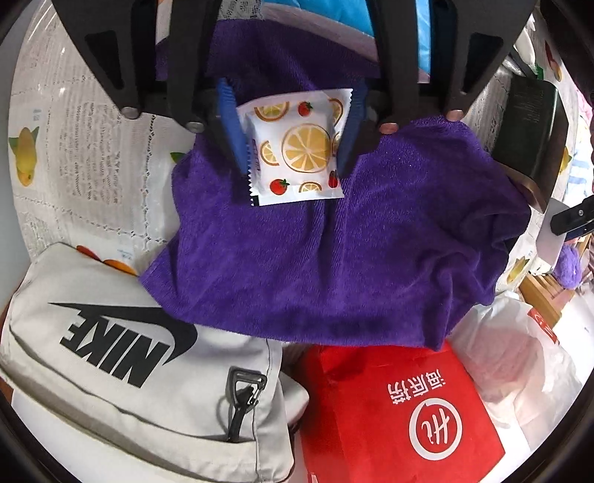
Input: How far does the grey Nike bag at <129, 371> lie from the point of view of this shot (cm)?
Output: That's 10.9 cm.
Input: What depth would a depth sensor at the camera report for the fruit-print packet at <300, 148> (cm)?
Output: The depth is 12.2 cm.
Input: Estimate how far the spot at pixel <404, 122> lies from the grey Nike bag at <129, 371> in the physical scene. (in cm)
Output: Around 21.4 cm, point to point.
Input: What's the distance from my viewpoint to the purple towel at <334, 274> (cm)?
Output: Maybe 18.9 cm.
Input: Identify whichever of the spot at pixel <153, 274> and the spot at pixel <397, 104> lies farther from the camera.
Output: The spot at pixel <153, 274>, by depth.
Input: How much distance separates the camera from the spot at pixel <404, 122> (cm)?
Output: Approximately 7.0 cm.
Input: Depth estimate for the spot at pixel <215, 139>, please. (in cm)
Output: Roughly 8.4 cm from the viewpoint.
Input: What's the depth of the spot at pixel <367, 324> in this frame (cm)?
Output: It's about 21.8 cm away.
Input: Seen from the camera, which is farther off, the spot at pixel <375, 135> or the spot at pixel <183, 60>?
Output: Farther: the spot at pixel <375, 135>
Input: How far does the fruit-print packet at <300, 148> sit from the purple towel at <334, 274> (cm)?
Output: About 11.1 cm, straight-line.
